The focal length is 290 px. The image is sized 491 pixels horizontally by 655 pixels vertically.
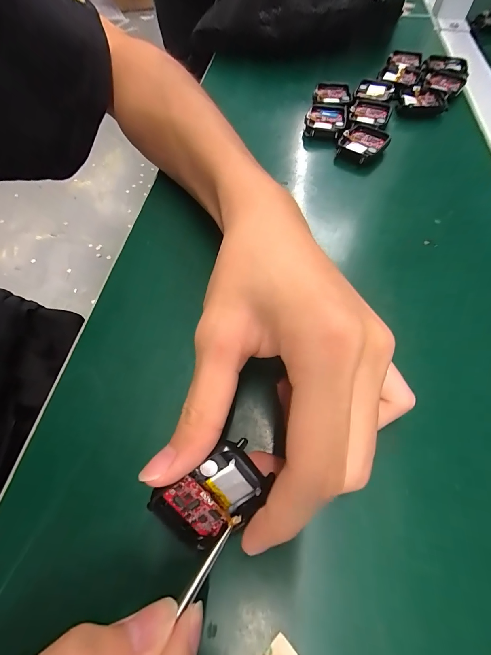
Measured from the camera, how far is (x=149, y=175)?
1.468 meters

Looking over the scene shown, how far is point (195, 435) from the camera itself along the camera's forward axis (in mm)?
112

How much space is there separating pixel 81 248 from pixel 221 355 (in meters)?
1.353

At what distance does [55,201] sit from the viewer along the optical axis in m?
1.376

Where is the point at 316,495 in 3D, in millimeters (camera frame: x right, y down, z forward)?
(23, 55, 93)

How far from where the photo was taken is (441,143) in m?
0.272

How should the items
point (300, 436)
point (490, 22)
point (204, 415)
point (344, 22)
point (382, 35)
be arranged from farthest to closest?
1. point (490, 22)
2. point (382, 35)
3. point (344, 22)
4. point (204, 415)
5. point (300, 436)

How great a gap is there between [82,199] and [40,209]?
203 mm

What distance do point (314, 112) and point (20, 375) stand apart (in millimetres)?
400

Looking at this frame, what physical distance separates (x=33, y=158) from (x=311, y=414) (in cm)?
28.7

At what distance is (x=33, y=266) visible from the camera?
3.865ft

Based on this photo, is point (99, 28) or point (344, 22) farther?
point (344, 22)

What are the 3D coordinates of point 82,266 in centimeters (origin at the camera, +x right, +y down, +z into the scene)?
(-67.6, -25.4, 119.0)

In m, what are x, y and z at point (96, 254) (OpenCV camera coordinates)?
(-0.626, -0.308, 1.206)

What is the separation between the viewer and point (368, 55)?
371 millimetres

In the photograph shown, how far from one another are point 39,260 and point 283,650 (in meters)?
1.439

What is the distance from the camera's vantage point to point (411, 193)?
0.238m

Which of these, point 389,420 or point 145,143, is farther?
point 145,143

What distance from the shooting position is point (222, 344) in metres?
0.121

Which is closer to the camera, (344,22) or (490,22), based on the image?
(344,22)

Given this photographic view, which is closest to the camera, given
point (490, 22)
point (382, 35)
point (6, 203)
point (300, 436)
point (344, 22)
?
point (300, 436)

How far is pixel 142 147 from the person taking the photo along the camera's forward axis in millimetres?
253

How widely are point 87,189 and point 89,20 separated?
1447 mm
